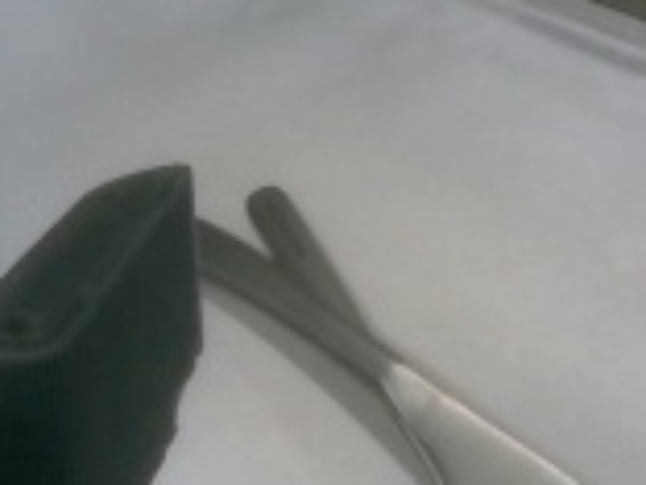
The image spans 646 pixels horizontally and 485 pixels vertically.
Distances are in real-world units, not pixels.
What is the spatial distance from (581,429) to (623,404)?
1.2cm

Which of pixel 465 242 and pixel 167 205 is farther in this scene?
pixel 465 242

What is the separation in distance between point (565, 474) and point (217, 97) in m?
0.196

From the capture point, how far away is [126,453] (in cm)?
8.3

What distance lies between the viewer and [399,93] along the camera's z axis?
1.015 ft

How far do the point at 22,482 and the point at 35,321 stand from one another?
0.012 m

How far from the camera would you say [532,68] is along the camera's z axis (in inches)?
11.83

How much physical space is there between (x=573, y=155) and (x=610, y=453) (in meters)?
0.100

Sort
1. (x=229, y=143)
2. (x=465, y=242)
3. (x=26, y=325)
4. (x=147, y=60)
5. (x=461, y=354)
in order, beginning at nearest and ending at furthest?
(x=26, y=325)
(x=461, y=354)
(x=465, y=242)
(x=229, y=143)
(x=147, y=60)

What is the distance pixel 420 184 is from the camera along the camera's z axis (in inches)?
10.84

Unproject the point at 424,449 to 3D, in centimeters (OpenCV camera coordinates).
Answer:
(2.4, 4.7, 21.0)

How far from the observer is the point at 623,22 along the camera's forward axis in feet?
1.004

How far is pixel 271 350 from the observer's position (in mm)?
247

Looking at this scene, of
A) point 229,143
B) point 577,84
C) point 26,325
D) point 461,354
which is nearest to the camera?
point 26,325

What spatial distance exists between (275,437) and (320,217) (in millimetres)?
75

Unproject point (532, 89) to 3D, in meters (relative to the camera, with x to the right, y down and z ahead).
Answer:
(0.070, -0.051, 0.294)

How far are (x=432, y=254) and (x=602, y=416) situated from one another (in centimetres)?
6.9

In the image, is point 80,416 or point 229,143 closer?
point 80,416

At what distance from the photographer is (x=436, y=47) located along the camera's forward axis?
323 millimetres

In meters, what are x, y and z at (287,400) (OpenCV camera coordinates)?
(-0.008, 0.039, 0.234)

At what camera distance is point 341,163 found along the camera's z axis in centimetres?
29.2

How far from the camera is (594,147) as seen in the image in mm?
267

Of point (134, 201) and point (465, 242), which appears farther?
point (465, 242)
